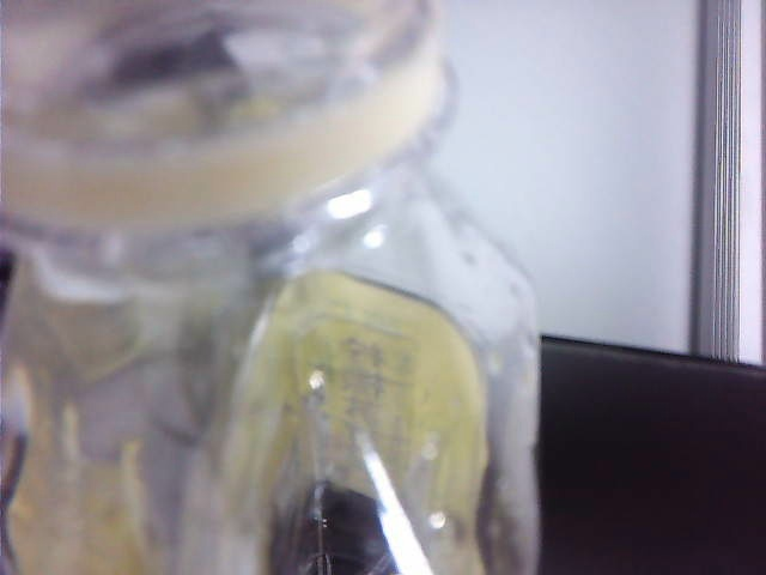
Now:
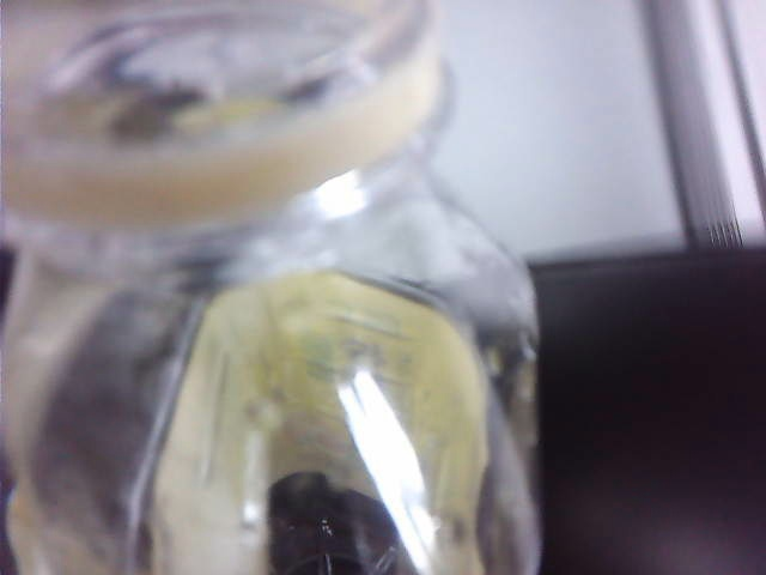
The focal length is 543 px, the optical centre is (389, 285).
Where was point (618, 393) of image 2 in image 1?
[613, 473]
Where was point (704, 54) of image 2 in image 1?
[744, 185]
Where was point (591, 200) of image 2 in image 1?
[613, 287]
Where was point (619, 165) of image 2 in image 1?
[645, 262]
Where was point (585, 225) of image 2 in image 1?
[602, 308]
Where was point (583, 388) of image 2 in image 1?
[584, 461]
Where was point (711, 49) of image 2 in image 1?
[751, 182]
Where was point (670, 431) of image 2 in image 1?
[650, 518]
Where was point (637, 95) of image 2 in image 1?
[675, 204]
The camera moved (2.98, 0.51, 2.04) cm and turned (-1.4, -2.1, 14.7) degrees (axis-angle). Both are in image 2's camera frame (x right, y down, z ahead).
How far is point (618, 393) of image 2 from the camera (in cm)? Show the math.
Same point in image 1: (613, 473)
Lens distortion: small
Corrected for the turn = (613, 473) rotated by (1.4, 2.1, -14.7) degrees = (674, 396)
Parallax in x = 674 − 618 = 56 px
Pixels from centre = 674 − 389 = 285 px
Depth = (focal length × move right − pixels from centre × move ahead) / parallax = (543 × 2.98 − 285 × 2.04) / 56 = (1618.14 − 581.4) / 56 = 1036.74 / 56 = 18.5 cm
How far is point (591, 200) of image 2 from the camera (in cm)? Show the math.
Same point in image 1: (613, 287)
Lens distortion: small
Corrected for the turn = (613, 287) rotated by (1.4, 2.1, -14.7) degrees = (628, 213)
Parallax in x = 628 − 591 = 37 px
Pixels from centre = 628 − 389 = 239 px
Depth = (focal length × move right − pixels from centre × move ahead) / parallax = (543 × 2.98 − 239 × 2.04) / 37 = (1618.14 − 487.56) / 37 = 1130.58 / 37 = 30.6 cm
